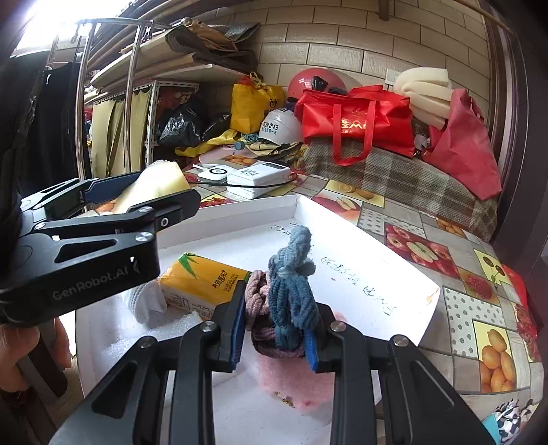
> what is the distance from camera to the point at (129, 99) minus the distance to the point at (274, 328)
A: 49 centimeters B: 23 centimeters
A
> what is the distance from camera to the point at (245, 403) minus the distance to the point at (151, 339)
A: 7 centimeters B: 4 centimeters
B
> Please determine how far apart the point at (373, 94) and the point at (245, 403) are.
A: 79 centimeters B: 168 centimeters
A
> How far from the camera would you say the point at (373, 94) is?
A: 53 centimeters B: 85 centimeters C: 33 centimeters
A
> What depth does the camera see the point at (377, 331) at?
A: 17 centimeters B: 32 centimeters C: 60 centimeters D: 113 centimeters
A
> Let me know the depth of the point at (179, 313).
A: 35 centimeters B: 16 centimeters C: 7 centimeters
B
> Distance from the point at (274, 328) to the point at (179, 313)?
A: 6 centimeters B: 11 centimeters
B
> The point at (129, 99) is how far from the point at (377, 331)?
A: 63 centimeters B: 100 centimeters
B
